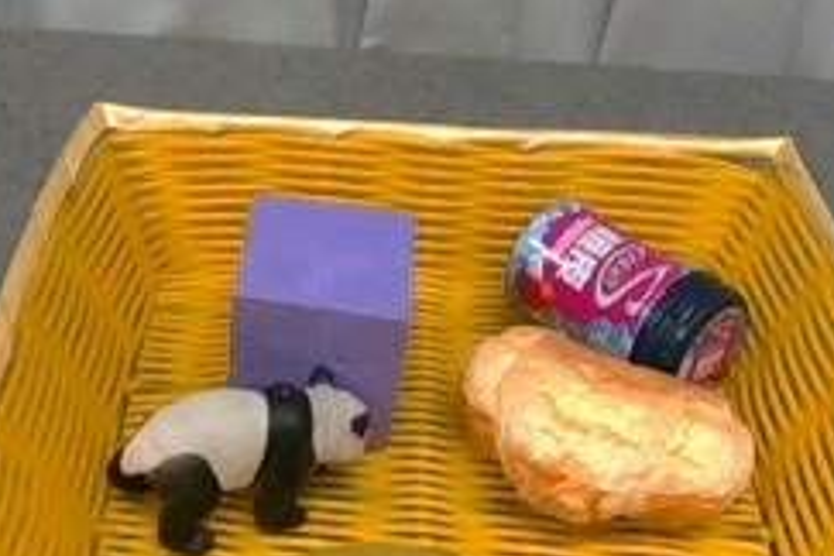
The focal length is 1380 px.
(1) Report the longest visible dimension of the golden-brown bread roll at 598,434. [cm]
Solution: 9.1 cm
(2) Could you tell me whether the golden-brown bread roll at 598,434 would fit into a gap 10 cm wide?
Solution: Yes
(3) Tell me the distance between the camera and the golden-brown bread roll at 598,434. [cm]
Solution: 42.5 cm
